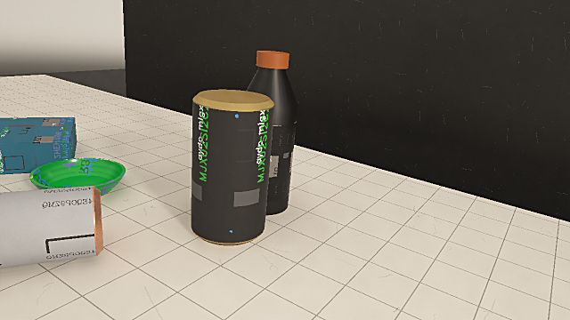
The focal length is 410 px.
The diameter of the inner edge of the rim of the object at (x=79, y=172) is 3 in.
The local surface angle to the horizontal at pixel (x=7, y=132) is 0°.
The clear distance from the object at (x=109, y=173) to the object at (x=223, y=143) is 4 in.
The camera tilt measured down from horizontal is 19°.
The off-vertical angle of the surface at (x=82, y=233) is 9°.
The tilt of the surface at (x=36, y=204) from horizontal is 29°.
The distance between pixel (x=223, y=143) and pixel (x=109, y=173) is 8 in.
